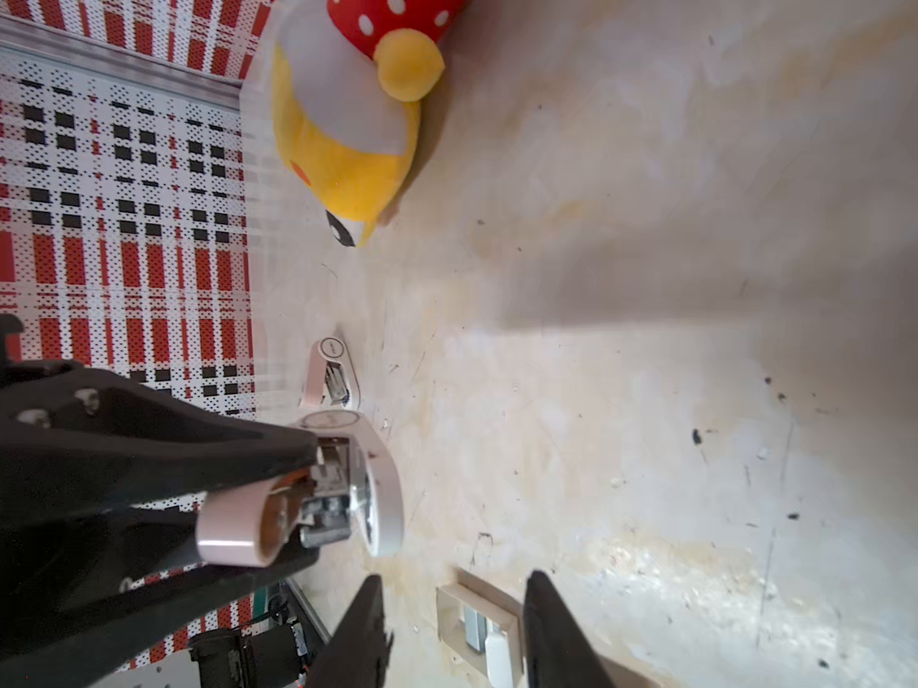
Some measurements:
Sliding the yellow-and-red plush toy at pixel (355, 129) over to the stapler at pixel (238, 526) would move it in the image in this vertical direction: down.
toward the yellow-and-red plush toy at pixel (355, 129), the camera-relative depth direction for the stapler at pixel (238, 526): farther
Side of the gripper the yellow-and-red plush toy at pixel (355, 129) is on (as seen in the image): left
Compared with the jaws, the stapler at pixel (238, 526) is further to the left in the image.
